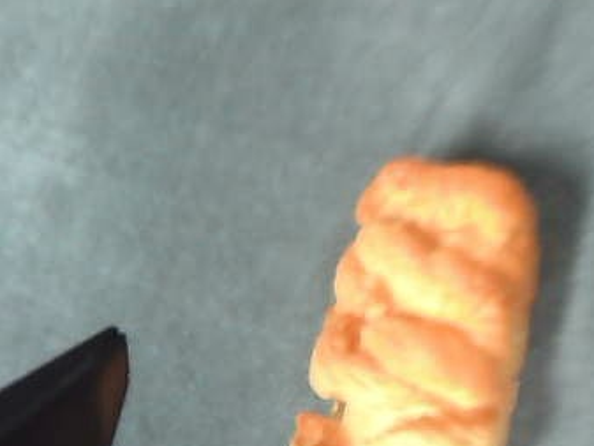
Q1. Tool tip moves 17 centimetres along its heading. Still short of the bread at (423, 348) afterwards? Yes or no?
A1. no

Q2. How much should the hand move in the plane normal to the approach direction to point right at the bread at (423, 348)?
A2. 11 millimetres right and 48 millimetres down

